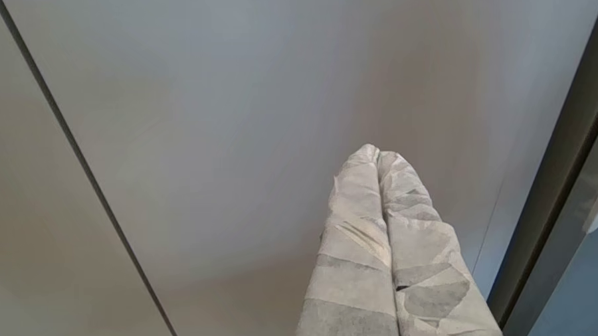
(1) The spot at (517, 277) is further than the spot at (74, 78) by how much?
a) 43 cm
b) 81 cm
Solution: a
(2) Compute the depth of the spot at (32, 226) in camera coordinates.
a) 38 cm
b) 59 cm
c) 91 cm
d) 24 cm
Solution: a
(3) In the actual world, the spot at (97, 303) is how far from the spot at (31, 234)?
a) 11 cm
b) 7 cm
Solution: a
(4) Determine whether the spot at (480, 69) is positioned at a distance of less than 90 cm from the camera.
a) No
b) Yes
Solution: b
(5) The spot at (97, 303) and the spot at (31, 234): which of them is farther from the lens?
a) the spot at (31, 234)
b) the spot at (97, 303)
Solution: b
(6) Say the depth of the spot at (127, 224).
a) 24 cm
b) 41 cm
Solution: b
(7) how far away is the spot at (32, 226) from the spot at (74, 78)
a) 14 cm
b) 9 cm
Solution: a
